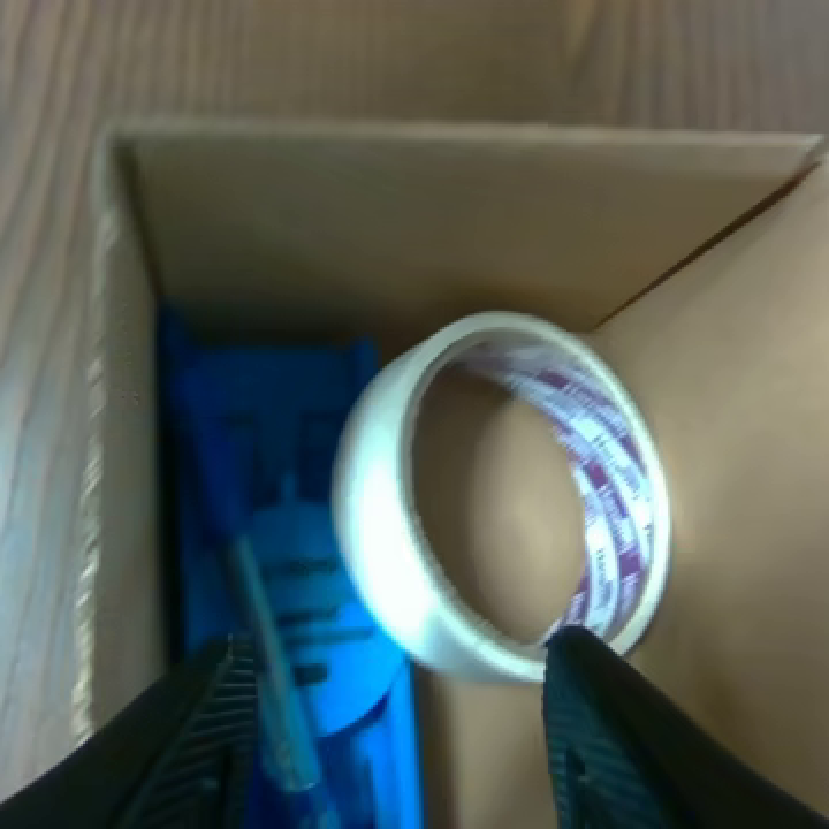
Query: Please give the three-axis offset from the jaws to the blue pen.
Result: 1.9 in to the left / 0.1 in up / 3.4 in forward.
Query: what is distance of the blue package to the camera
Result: 7.8 in.
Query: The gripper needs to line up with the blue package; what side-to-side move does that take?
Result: 1.1 in to the left.
